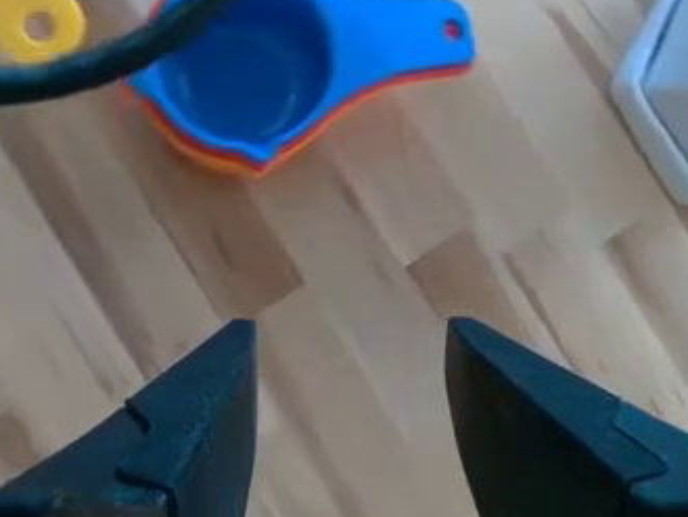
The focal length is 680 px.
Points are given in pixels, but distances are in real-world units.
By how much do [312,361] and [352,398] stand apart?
2.6cm

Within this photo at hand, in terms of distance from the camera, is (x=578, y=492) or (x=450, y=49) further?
(x=450, y=49)

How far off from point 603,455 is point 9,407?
301 millimetres

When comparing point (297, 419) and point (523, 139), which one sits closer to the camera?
point (297, 419)

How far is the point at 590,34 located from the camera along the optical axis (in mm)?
352

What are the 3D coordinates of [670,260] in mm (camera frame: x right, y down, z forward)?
(163, 1, 353)

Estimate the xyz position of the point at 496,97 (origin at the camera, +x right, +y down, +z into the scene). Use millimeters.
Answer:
(76, -81, 344)

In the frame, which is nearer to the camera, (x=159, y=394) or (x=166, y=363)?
(x=159, y=394)

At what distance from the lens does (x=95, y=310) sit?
1.019 ft

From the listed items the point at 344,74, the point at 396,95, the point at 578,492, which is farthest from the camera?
the point at 396,95

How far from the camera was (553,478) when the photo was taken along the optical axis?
0.243ft

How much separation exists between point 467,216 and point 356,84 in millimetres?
99

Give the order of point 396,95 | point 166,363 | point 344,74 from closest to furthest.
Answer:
point 344,74 < point 166,363 < point 396,95

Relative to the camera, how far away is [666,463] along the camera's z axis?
6.5 centimetres

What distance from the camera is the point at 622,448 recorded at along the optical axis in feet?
0.222

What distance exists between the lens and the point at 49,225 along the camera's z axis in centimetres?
30.9

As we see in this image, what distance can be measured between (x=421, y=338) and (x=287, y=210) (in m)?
0.089

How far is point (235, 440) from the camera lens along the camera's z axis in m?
0.084

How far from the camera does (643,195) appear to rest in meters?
0.353

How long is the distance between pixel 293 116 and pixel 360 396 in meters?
0.135

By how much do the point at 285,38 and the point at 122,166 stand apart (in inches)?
3.85

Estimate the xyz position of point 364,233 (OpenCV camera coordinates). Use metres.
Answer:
(0.009, -0.012, 0.331)

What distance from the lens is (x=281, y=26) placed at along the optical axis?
28.9 centimetres
